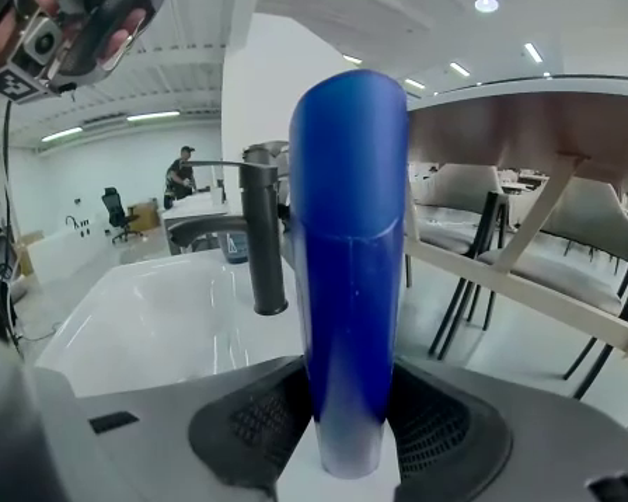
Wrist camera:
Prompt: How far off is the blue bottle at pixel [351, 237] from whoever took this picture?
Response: 2.1 inches.

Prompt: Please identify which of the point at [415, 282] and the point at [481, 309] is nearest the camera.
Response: The point at [481, 309].

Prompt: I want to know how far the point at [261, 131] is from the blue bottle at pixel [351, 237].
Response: 129.0 inches.

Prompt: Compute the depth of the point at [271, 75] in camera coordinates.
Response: 102.1 inches.

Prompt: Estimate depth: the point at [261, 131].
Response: 108.9 inches.

